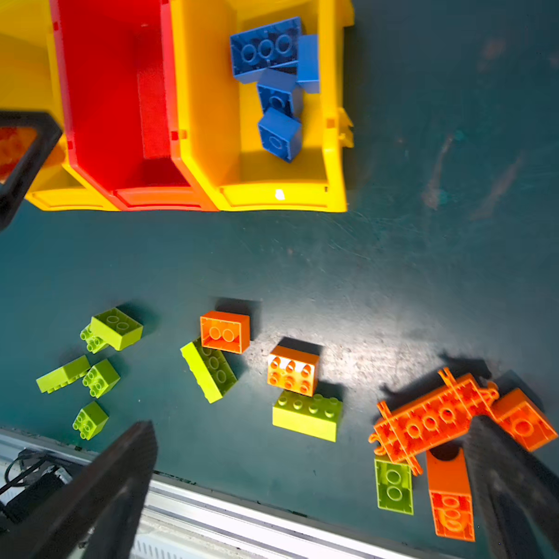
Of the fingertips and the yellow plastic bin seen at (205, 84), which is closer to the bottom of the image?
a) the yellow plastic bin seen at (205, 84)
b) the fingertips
b
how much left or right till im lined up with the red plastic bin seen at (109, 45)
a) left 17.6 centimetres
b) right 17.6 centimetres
a
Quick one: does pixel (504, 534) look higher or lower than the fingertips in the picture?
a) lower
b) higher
a
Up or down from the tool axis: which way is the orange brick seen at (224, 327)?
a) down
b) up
a
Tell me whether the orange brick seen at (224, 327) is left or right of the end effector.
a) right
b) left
b
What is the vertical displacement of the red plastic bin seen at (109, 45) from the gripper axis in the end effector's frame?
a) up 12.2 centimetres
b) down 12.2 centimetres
a
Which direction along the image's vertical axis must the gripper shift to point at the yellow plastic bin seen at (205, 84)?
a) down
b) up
b
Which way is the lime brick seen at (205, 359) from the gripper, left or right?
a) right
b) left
b
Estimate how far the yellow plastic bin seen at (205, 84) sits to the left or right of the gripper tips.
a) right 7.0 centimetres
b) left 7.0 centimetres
b
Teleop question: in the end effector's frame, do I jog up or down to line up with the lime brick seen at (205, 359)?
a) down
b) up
a
